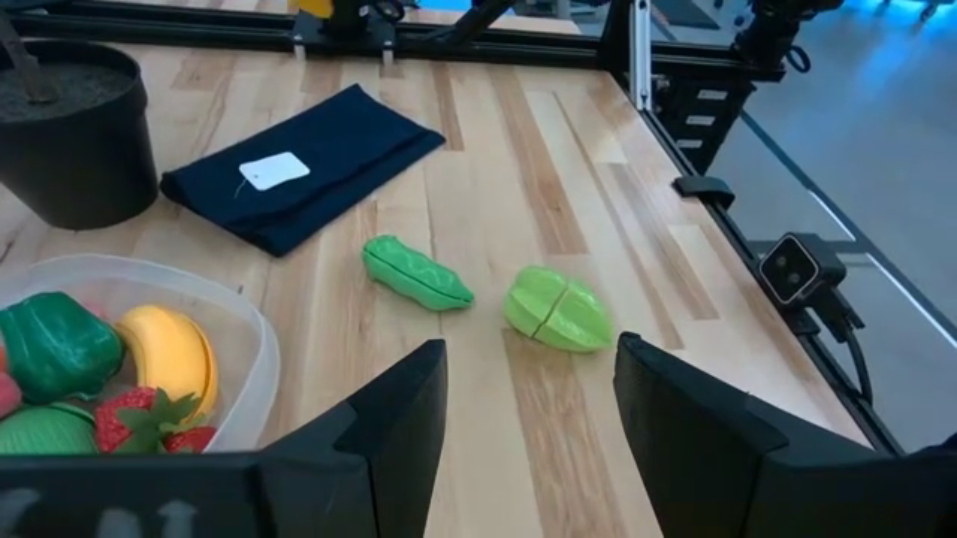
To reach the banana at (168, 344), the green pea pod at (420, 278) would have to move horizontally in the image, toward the left.
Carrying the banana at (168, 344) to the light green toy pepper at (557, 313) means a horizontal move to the right in the frame.
